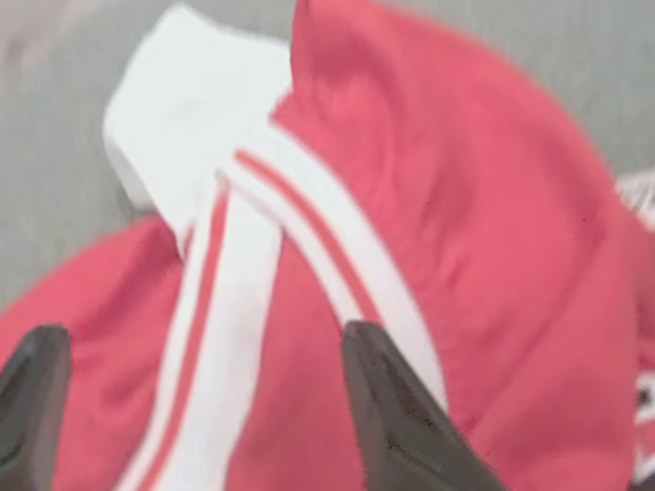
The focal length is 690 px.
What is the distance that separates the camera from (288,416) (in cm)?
13.0

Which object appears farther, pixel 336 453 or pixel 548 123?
pixel 548 123

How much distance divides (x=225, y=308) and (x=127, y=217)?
89 mm

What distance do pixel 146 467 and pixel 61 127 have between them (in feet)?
0.534

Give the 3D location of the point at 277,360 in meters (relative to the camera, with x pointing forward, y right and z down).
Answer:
(0.136, -0.010, 0.023)

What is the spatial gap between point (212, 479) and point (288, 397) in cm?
2.1

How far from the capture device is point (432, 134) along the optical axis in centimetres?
15.4

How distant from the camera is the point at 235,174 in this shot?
0.549 feet

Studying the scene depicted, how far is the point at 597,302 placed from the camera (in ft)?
0.441

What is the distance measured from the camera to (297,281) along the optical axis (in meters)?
0.145

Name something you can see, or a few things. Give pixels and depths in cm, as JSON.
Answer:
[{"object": "garment", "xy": [470, 315], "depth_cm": 13.6}]

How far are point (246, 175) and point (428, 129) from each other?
42 mm

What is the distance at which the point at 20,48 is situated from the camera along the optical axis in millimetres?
876

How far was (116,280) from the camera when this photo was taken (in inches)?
7.20

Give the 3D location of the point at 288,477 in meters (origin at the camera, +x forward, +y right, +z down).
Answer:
(0.124, -0.007, 0.042)

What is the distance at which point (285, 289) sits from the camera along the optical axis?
0.145 m

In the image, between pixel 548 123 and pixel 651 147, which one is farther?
pixel 651 147

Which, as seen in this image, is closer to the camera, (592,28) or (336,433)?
(336,433)
